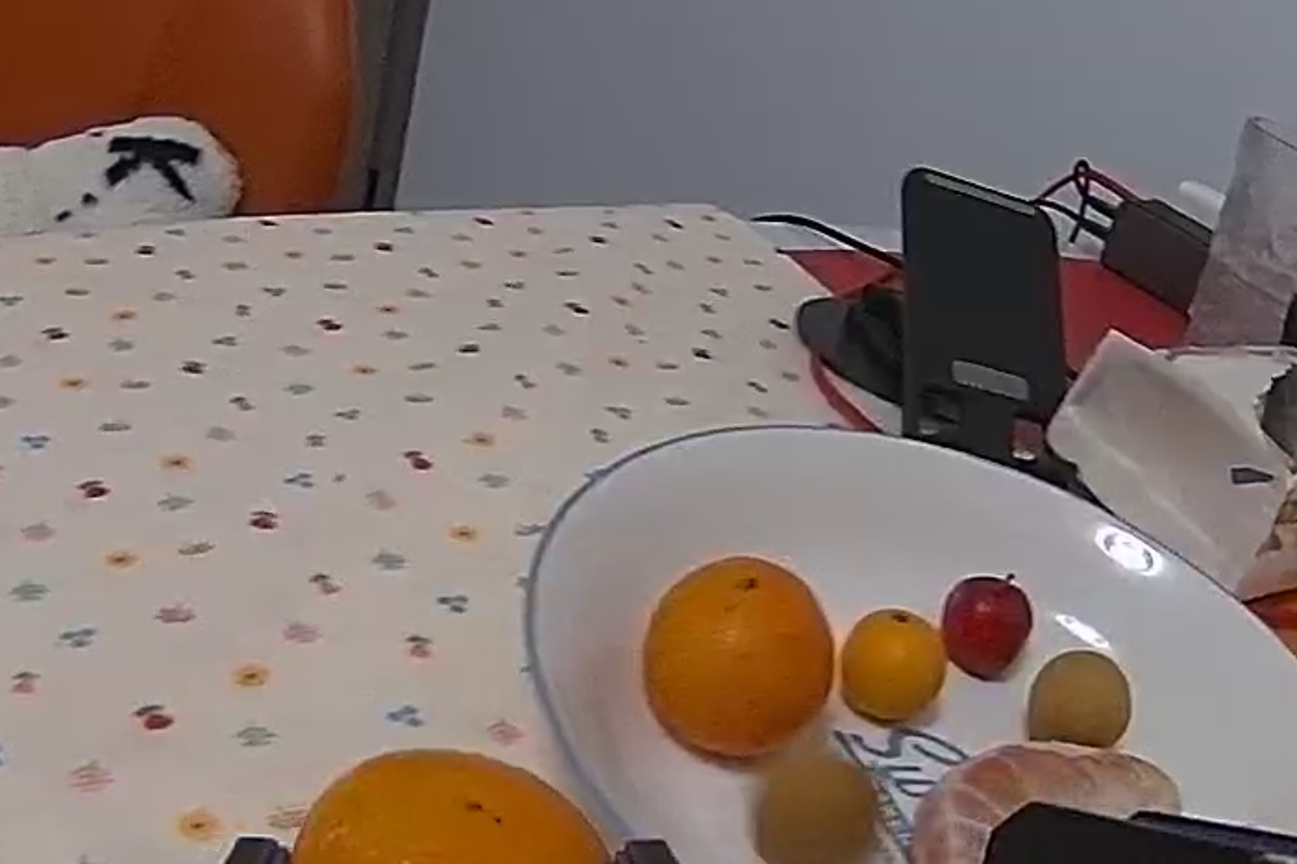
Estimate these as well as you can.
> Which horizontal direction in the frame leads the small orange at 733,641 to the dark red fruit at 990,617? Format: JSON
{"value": "right"}
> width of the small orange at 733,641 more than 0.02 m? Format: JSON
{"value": true}
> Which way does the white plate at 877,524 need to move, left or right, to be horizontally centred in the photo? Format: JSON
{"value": "left"}
